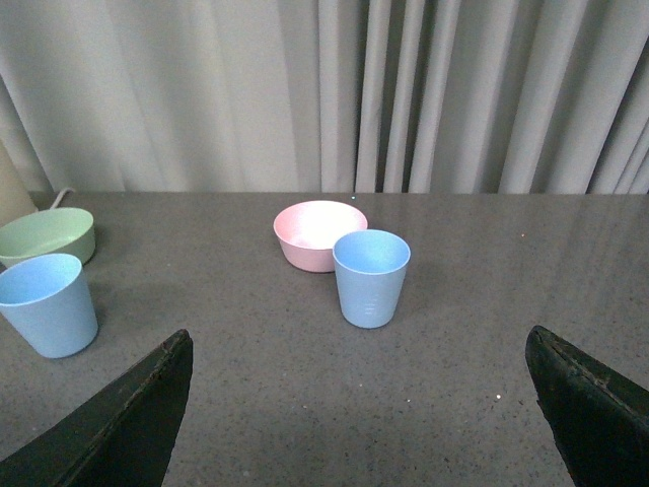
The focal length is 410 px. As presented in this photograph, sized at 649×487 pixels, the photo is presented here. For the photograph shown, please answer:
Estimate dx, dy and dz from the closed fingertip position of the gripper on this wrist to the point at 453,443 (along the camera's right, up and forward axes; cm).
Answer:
(9.5, -13.3, 21.8)

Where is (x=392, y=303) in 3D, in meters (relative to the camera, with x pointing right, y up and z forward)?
(0.070, -0.057, 0.416)

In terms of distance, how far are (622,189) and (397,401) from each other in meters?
0.596

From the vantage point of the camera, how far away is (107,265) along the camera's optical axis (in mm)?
533

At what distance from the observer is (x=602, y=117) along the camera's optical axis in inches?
23.61

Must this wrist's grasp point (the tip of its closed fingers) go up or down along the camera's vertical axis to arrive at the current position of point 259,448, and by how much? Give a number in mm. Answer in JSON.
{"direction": "down", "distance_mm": 136}

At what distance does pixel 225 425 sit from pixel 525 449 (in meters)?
0.241

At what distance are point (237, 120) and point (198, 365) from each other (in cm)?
41.1

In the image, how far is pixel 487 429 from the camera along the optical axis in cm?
32.8

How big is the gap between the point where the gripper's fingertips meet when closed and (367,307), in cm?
31.0

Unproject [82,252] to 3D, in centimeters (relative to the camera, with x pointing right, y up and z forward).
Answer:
(-31.8, -0.5, 52.7)

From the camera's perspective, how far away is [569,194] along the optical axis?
2.280ft

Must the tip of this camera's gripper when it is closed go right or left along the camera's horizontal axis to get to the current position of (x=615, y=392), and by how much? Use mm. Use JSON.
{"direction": "right", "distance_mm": 46}

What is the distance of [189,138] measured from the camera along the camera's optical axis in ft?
2.225

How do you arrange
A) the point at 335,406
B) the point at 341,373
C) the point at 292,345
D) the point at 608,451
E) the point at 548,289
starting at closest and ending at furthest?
1. the point at 608,451
2. the point at 335,406
3. the point at 341,373
4. the point at 292,345
5. the point at 548,289

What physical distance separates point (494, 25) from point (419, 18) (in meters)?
0.108

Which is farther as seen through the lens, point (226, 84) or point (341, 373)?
point (226, 84)

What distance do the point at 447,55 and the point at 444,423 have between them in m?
0.476

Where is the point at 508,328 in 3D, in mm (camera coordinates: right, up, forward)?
(195, -85, 426)

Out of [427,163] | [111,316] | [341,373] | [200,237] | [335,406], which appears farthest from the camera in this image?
[427,163]

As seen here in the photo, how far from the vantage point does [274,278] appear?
1.653 feet

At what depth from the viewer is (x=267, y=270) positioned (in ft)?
1.702

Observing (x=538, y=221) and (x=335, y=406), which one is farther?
(x=538, y=221)

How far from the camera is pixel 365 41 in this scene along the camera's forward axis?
0.574 metres

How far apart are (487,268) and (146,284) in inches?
16.88

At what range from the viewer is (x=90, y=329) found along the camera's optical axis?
1.339 feet

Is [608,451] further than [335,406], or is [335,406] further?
[335,406]
